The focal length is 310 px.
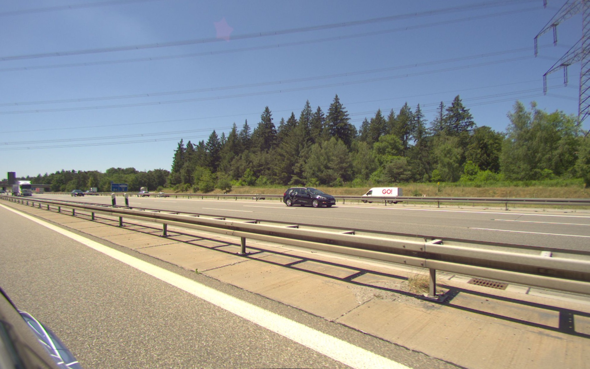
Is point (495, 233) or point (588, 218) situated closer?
point (495, 233)

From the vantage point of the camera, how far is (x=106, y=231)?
35.1 ft

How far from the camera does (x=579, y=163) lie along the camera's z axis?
50832 millimetres

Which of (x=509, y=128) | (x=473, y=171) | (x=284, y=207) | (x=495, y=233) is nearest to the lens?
(x=495, y=233)

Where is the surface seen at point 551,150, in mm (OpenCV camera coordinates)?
(44166, -5337, 51824)

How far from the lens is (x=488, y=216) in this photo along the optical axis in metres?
14.6

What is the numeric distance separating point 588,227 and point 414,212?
25.3 ft

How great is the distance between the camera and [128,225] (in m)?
12.7

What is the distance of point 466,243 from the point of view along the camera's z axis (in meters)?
7.76

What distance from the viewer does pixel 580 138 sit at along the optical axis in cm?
5161

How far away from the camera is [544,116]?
51.8 m

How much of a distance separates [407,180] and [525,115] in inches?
1008

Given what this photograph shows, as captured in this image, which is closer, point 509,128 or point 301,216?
point 301,216

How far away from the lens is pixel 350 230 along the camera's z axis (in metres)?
10.3

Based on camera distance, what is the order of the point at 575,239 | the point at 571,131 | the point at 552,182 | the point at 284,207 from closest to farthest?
the point at 575,239, the point at 284,207, the point at 552,182, the point at 571,131

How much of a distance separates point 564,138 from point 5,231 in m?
67.3

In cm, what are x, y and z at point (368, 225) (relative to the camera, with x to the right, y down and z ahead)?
(300, 156, 1180)

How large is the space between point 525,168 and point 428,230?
56.0 metres

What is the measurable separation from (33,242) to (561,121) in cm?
6997

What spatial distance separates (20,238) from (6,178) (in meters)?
44.9

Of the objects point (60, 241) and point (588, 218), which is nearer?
point (60, 241)

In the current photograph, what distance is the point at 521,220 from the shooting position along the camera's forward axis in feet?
42.1

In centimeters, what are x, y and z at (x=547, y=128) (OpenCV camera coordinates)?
(4304, -895, 5133)
